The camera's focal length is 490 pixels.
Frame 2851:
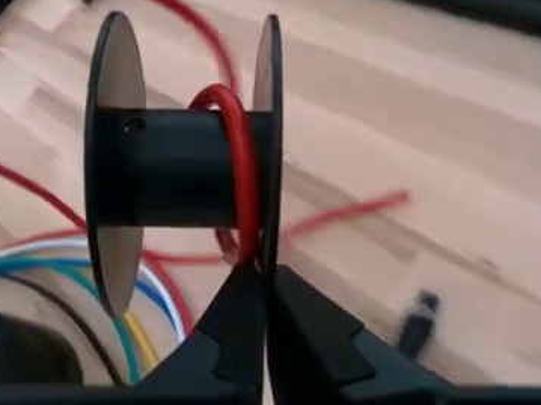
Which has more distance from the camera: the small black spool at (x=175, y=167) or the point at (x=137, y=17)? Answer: the point at (x=137, y=17)
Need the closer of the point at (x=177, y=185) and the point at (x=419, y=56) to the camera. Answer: the point at (x=177, y=185)
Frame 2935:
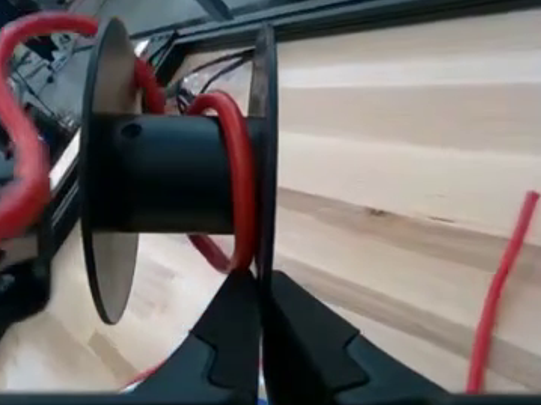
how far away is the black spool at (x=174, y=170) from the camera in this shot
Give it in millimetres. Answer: approx. 97 mm
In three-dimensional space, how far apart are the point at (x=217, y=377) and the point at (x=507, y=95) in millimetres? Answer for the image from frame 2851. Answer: approx. 289 mm
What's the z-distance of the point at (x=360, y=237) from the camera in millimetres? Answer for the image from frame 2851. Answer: approx. 286 mm
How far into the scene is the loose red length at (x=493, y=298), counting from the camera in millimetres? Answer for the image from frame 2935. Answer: approx. 219 mm
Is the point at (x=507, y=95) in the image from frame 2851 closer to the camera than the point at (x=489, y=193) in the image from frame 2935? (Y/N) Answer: N
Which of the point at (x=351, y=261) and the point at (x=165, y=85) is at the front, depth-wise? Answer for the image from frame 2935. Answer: the point at (x=351, y=261)
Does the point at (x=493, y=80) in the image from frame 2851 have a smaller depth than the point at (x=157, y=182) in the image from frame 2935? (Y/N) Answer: N
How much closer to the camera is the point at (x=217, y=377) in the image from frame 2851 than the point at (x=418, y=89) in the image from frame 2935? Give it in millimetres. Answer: 254 mm
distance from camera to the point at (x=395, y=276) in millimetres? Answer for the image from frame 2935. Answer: approx. 254 mm
